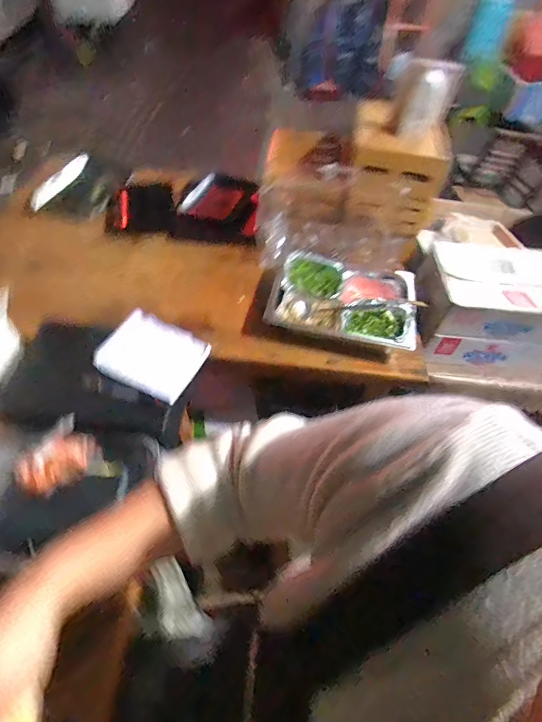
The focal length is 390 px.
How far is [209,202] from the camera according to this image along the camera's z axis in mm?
1107

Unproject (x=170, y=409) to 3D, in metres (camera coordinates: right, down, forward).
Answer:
(-0.175, 0.084, 0.676)

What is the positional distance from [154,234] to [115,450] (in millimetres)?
644

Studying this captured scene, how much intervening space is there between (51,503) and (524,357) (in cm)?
106.5

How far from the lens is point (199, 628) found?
91.6 centimetres

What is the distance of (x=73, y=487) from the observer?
2.129ft

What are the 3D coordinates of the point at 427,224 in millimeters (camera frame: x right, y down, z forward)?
(499, -436, 1245)

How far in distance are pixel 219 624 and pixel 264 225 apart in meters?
0.98

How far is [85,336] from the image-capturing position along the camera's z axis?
0.72 meters

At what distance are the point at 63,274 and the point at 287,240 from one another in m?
0.58

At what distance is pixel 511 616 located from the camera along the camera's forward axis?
159 millimetres

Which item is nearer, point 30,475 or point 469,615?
point 469,615

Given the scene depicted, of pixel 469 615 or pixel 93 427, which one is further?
pixel 93 427

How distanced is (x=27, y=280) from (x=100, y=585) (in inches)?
35.13

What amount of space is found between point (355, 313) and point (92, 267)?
68.0cm

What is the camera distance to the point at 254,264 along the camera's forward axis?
1.00 meters

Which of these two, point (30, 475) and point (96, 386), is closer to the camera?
point (30, 475)

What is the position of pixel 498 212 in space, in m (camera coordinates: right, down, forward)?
(0.798, -0.519, 1.364)

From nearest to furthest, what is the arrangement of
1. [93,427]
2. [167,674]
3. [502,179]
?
[93,427] < [167,674] < [502,179]

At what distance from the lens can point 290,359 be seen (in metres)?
0.85

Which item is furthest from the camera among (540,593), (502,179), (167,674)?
(502,179)

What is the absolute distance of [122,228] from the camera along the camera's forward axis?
1072 mm

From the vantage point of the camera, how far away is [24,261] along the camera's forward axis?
99.1 cm
